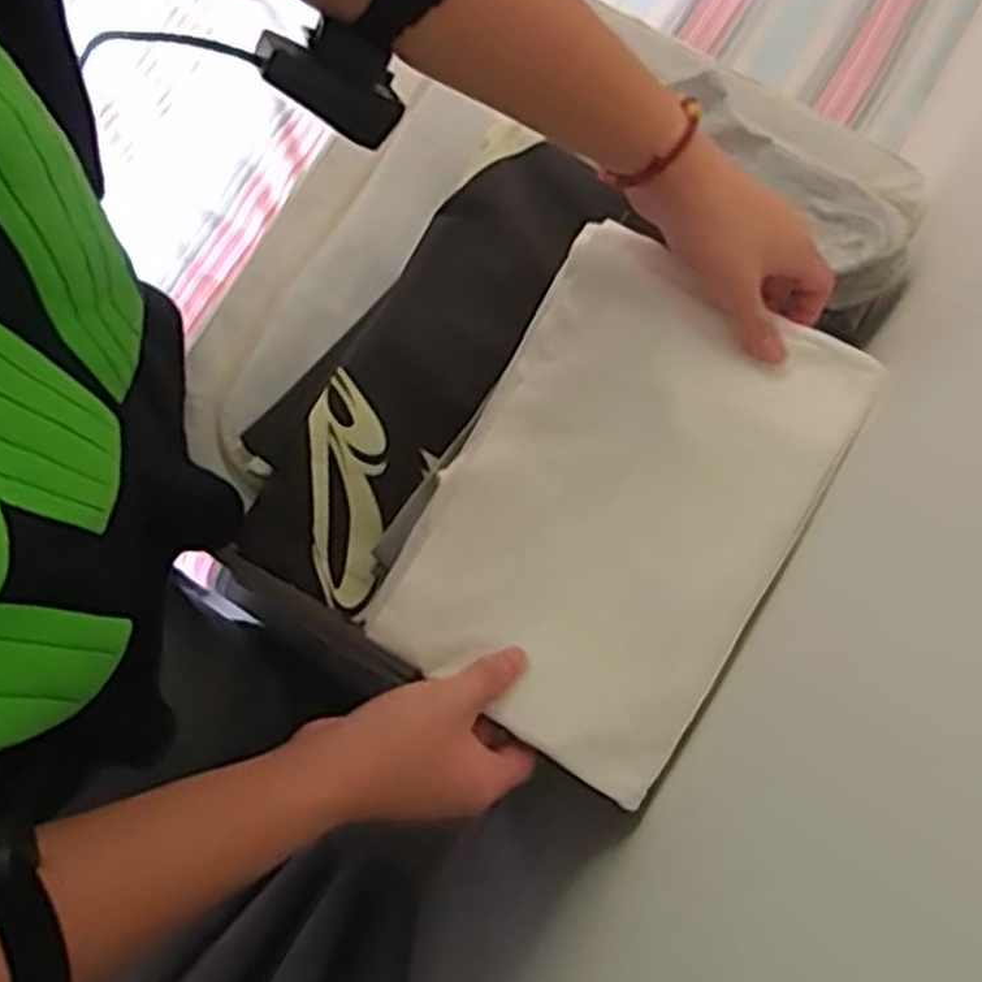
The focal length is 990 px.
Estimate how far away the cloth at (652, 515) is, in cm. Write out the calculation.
Opposite edges: (794, 323), (545, 757)
Real size ≈ 28.4 cm
Apparent size = √((794 − 545)² + (757 − 323)²) = 500 px
Distance = focal length × real size ÷ apparent size = 990 × 28.4 ÷ 500 = 56.2 cm
